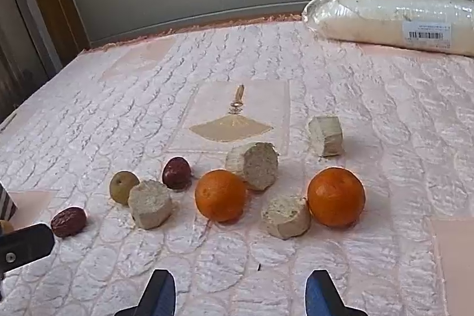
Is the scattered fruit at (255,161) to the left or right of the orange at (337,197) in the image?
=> left
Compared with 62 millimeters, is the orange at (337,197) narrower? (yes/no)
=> yes
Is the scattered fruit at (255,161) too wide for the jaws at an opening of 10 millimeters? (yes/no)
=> yes
